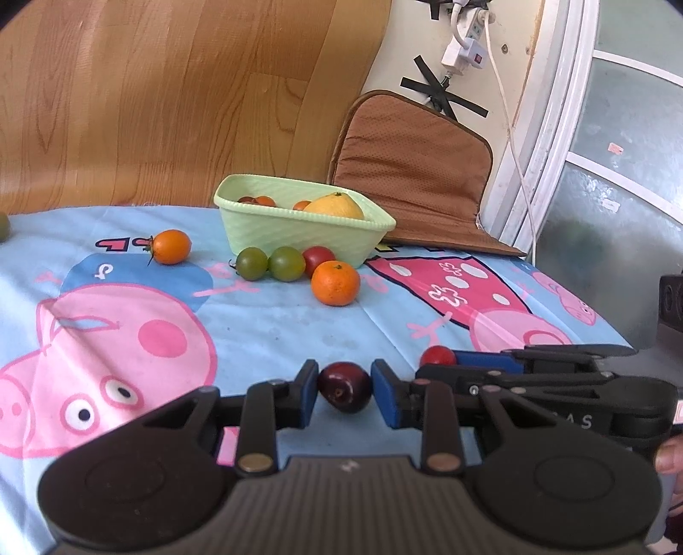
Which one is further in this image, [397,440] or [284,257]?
[284,257]

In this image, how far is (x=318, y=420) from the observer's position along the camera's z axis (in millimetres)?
154

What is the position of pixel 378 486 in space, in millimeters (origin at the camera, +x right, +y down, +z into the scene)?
(6, 36, 52)

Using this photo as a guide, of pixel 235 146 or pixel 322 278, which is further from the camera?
pixel 235 146

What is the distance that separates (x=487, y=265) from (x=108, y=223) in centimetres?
51.4

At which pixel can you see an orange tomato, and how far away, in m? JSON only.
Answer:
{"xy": [170, 246], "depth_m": 0.232}

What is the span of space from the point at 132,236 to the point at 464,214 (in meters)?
0.630

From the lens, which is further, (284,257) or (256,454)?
(284,257)

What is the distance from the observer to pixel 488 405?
3.40 inches

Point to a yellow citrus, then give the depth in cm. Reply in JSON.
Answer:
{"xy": [334, 205], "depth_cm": 30.1}

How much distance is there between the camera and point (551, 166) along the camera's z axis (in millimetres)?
563

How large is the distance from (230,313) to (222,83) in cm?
34.8

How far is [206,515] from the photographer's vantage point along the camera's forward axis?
4.1 cm

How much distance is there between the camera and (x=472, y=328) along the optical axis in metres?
0.273

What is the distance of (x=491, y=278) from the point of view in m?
0.406

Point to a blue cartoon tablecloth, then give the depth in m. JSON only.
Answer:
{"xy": [264, 316], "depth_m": 0.219}

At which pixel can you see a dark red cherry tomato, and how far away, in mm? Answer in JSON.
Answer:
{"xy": [344, 392], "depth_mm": 144}

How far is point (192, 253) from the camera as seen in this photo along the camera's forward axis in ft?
0.884

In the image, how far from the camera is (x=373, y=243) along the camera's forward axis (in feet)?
1.006

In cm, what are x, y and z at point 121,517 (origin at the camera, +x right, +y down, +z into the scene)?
(-3.9, 3.8, 3.4)

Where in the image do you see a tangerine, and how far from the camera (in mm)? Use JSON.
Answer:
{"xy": [335, 282], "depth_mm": 239}

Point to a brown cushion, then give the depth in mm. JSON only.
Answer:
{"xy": [411, 171], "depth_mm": 555}

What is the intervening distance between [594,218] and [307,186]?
57.1 cm
